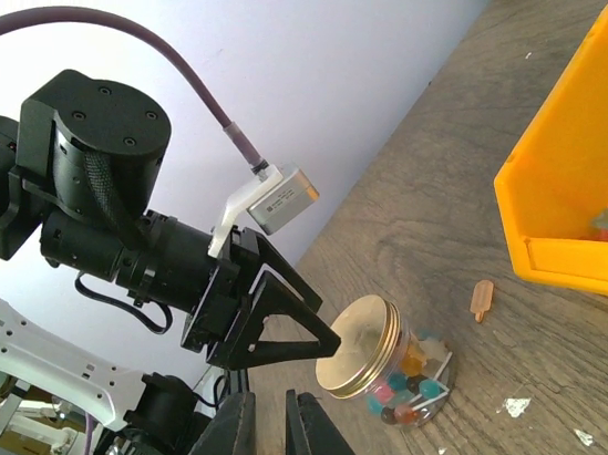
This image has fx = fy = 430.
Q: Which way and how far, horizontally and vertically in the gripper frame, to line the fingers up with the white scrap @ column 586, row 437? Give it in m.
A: Right by 0.163 meters, then down by 0.103 meters.
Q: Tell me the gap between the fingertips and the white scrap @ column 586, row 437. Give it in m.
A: 0.213 meters.
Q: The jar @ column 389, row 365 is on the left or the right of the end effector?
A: Right.
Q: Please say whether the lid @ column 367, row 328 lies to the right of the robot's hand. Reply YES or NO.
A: YES.
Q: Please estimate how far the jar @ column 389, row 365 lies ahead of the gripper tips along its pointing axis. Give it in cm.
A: 16.6 centimeters.
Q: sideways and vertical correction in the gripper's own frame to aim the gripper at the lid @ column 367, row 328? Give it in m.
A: Right by 0.073 meters, then down by 0.109 meters.
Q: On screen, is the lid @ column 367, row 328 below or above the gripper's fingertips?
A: Above.
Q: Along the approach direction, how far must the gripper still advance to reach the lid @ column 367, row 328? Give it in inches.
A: 7.8 inches.
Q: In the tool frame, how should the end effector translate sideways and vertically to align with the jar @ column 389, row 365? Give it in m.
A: Right by 0.083 meters, then down by 0.118 meters.
